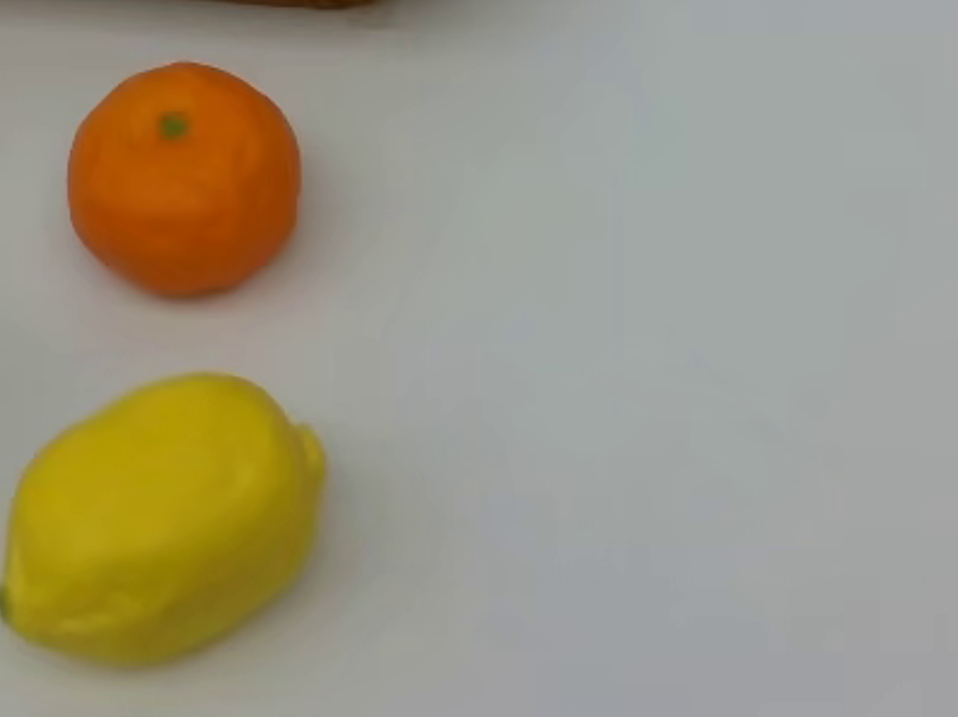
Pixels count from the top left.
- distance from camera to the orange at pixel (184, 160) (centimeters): 43.8
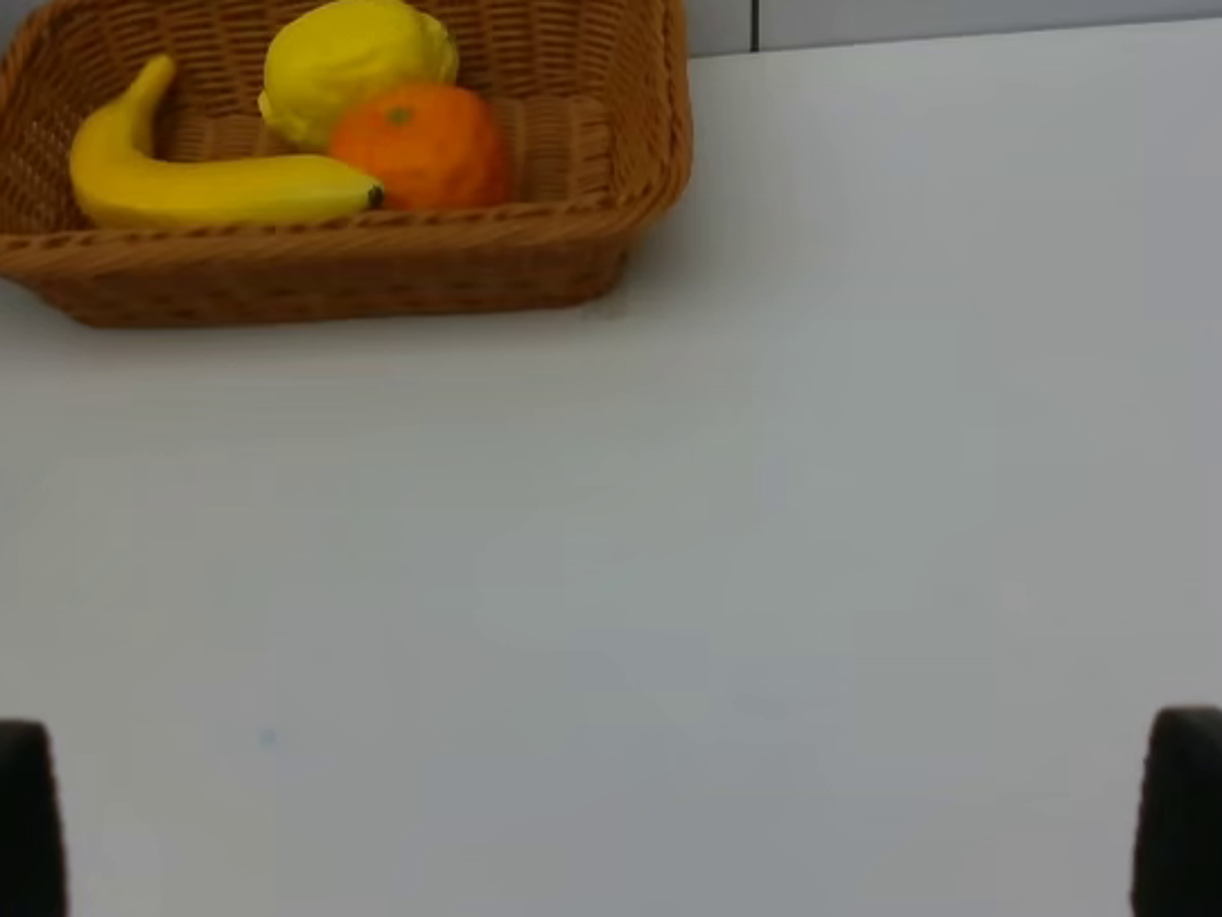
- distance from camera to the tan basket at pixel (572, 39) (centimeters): 63.3
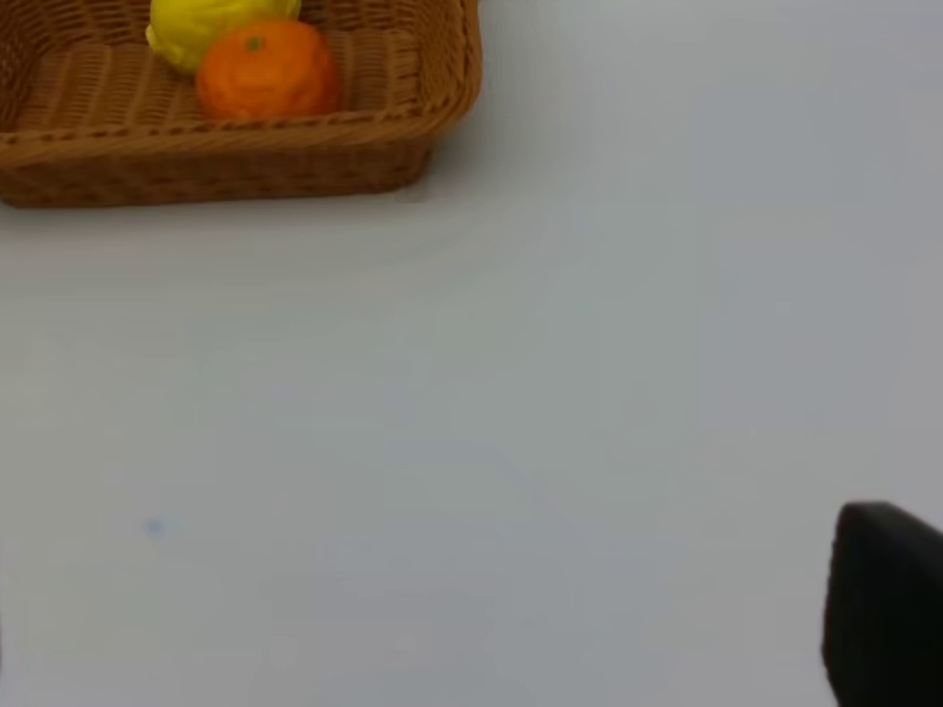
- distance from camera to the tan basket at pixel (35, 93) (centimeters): 63.4
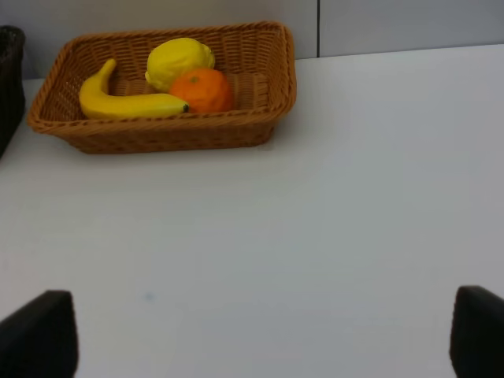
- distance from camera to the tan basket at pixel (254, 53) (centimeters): 63.3
